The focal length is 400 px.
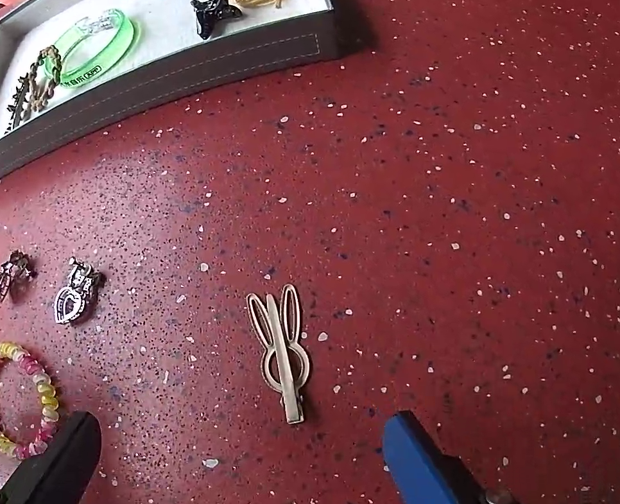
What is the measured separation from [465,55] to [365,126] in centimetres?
8.6

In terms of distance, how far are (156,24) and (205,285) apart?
205mm

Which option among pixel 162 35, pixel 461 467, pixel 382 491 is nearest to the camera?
pixel 461 467

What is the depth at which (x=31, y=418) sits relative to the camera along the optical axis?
0.512 feet

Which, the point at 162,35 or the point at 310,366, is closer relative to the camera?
the point at 310,366

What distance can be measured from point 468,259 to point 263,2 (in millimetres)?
204

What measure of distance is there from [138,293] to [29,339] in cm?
7.6

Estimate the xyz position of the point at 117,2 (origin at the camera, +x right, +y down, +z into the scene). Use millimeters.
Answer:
(-152, -226, 265)

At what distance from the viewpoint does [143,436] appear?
0.149 meters

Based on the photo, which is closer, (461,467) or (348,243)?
(461,467)

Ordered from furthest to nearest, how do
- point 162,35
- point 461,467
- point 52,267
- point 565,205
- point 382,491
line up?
point 162,35, point 52,267, point 565,205, point 382,491, point 461,467

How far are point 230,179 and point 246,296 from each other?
0.059m

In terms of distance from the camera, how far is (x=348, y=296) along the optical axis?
161mm

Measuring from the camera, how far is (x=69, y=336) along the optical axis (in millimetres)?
169

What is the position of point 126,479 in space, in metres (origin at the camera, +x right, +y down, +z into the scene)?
(-0.081, 0.102, 0.142)

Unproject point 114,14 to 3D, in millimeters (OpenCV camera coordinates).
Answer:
(-134, -186, 232)

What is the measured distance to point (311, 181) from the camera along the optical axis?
181 mm

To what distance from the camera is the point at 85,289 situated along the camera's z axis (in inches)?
6.75

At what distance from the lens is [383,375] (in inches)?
5.84

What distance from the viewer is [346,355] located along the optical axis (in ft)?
0.502

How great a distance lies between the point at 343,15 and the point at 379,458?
245 mm

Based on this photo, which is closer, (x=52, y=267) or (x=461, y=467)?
(x=461, y=467)

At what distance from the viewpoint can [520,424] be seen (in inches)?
5.31
